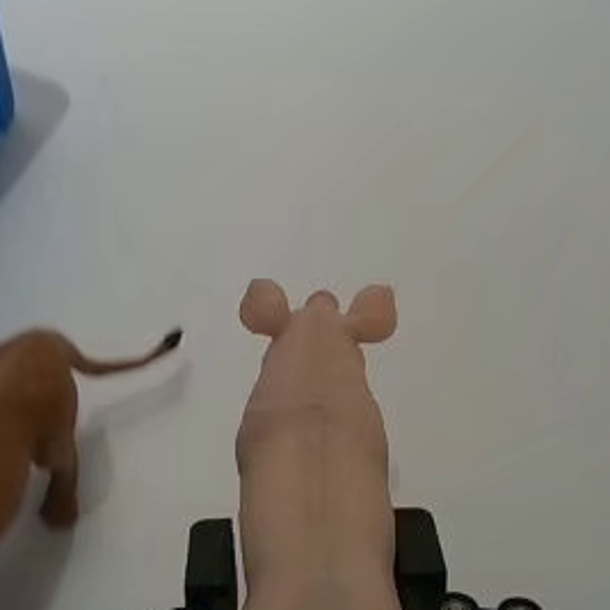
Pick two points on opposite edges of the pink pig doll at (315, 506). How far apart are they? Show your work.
True size ≈ 2.7 cm
Edges: (238, 506), (391, 506)
Size in pixels = 391 - 238 = 153 px
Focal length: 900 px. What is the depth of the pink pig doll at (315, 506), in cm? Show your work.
Distance = focal length * true size / size in pixels = 900 * 2.7 / 153 = 15.9 cm
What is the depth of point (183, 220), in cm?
28.8
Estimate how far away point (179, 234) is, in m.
0.284
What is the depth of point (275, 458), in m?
0.163
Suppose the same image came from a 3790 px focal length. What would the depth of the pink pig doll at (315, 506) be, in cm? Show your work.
Distance = focal length * true size / size in pixels = 3790 * 2.7 / 153 = 66.9 cm
